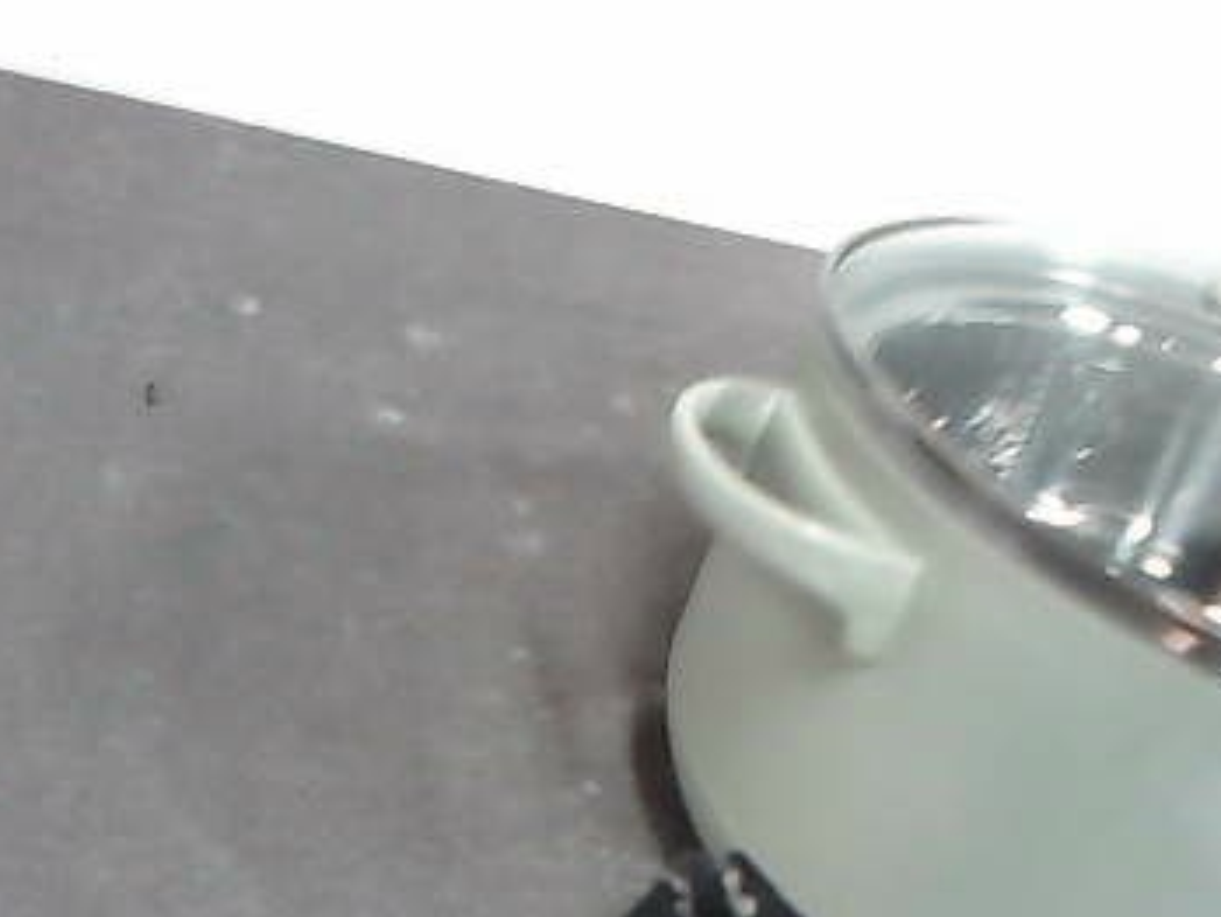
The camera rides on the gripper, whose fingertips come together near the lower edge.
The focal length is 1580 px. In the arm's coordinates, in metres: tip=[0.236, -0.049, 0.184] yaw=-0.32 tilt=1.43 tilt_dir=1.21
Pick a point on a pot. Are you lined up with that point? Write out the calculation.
Pot: pixel (1110, 862)
Spot straight below the gripper: below the picture
Offset right in the picture: about 0.101 m
Offset up in the picture: about 0.133 m
Picture right, in the arm's axes = (cos(yaw), sin(yaw)) = (cos(-0.32), sin(-0.32)) = (0.949, -0.315)
Picture up, in the arm's axes = (-sin(yaw), cos(yaw)) = (0.315, 0.949)
Move = offset right * picture right + offset up * picture up = 0.101 * (0.949, -0.315) + 0.133 * (0.315, 0.949) = (0.138, 0.094) m
Goal = tip + move = (0.236, -0.049) + (0.138, 0.094) = (0.374, 0.045) m
Length of the move = sqrt(0.138^2 + 0.094^2) = 0.167 m
Lined up (within 0.02 m)? 0.167 >= 0.02, so no
